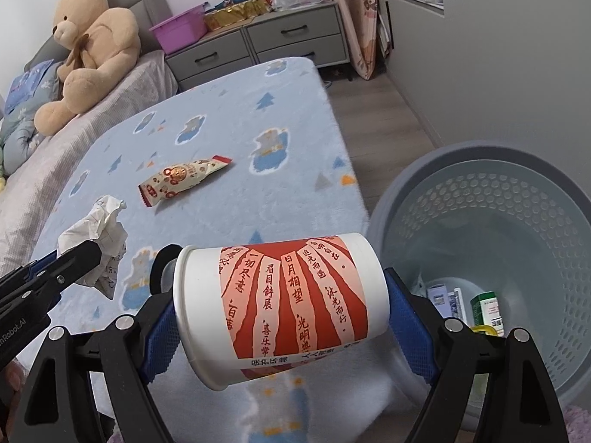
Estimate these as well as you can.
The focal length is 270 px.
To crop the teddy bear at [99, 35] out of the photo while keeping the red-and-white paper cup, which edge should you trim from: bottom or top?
Top.
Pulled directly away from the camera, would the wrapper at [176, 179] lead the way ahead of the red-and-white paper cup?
Yes.
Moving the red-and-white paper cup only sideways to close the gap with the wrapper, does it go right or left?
Left.
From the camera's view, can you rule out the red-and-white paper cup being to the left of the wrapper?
Yes.
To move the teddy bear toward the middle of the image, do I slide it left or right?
Right.
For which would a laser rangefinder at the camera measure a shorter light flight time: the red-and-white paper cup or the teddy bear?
The red-and-white paper cup.
